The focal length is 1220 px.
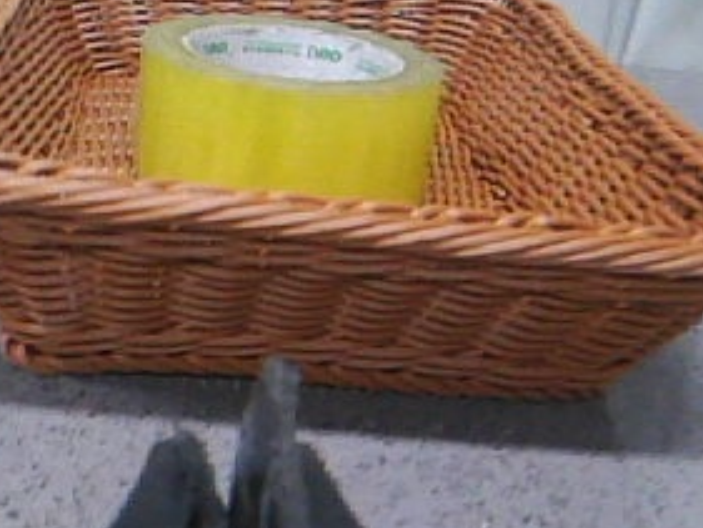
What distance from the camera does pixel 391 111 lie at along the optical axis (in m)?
0.415

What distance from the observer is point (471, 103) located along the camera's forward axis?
0.568 metres

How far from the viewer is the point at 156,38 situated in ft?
1.417

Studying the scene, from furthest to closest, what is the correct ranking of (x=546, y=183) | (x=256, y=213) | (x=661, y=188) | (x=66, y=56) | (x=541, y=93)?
(x=66, y=56) > (x=541, y=93) > (x=546, y=183) > (x=661, y=188) > (x=256, y=213)

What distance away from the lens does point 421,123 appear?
436 mm

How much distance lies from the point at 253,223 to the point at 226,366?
0.063 meters

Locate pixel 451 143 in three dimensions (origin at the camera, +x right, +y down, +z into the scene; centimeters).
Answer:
(4.4, -5.3, 54.9)

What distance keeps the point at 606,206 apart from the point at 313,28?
14.3 centimetres

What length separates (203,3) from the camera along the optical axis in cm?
59.3

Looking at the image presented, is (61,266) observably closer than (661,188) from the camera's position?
Yes

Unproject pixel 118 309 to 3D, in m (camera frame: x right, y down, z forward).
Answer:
(-0.060, 0.012, 0.314)

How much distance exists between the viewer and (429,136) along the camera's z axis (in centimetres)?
44.6

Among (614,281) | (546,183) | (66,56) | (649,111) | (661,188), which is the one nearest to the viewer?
(614,281)

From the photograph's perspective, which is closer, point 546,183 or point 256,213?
point 256,213

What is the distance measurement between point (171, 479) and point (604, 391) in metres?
0.281

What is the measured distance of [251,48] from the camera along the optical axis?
1.533ft

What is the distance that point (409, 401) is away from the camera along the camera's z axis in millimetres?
348

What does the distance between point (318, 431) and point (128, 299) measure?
0.062 m

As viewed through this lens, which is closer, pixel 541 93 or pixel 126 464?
pixel 126 464

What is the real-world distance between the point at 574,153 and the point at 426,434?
15.8cm

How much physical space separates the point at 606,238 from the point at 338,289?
66 mm

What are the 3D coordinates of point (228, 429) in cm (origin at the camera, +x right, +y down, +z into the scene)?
(-3.2, 4.3, 31.9)

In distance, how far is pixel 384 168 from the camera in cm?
42.4
